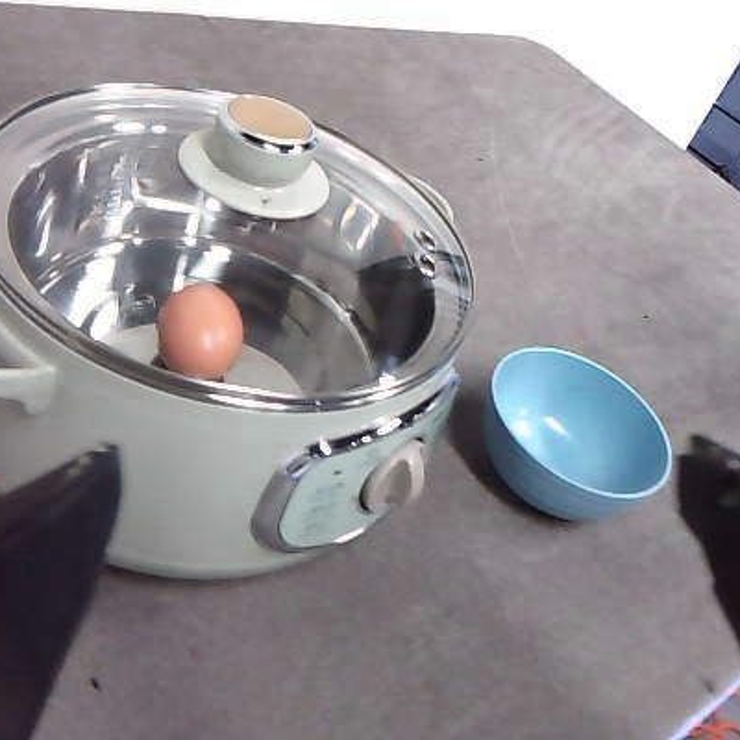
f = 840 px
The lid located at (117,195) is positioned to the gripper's left.
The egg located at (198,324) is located 30 cm from the end effector's fingertips.
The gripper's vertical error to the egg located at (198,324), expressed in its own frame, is 9 cm down.
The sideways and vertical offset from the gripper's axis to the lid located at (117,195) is 15 cm left and 3 cm down.
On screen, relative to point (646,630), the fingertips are higher.
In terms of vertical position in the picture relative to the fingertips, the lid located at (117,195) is further up.
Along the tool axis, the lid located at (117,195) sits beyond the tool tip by 32 cm.
